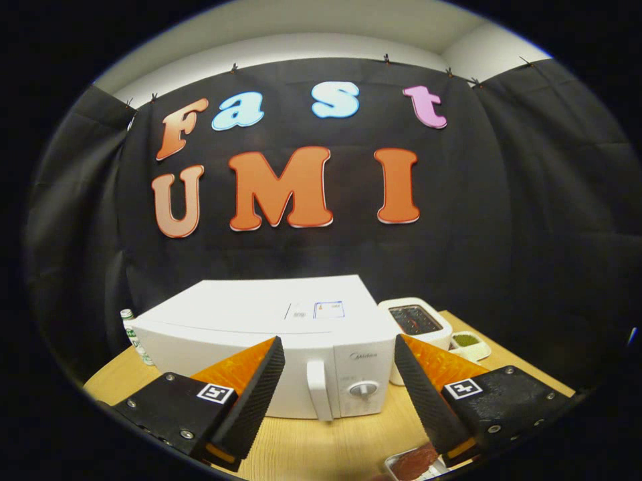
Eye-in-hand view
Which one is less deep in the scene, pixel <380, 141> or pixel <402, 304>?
Pixel <402, 304>.
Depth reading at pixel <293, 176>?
69.3 cm.
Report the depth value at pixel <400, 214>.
69.1 cm.
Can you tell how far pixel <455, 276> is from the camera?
69.8 cm.
